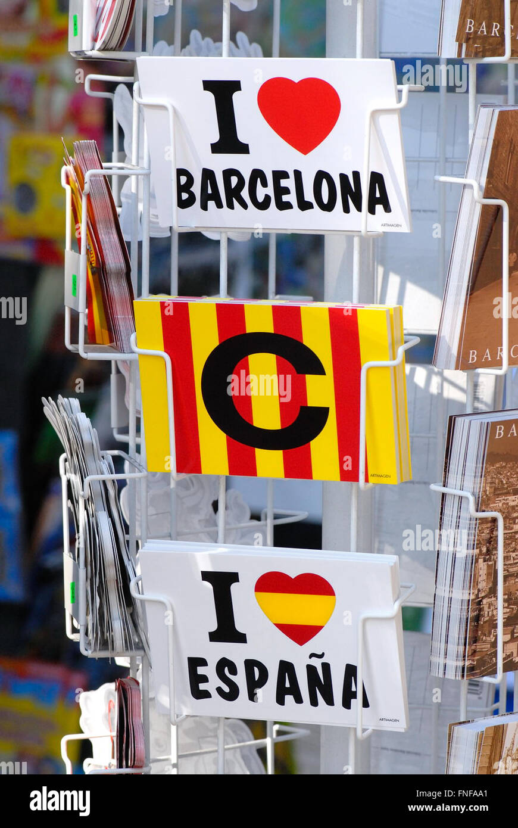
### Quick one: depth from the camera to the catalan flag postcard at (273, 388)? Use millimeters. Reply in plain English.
In this image, the depth of the catalan flag postcard at (273, 388) is roughly 832 mm.

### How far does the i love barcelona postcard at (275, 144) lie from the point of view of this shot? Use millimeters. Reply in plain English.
The i love barcelona postcard at (275, 144) is at a depth of 818 mm.

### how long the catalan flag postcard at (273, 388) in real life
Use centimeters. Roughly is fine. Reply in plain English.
Judging from the image, the catalan flag postcard at (273, 388) is about 15 cm long.

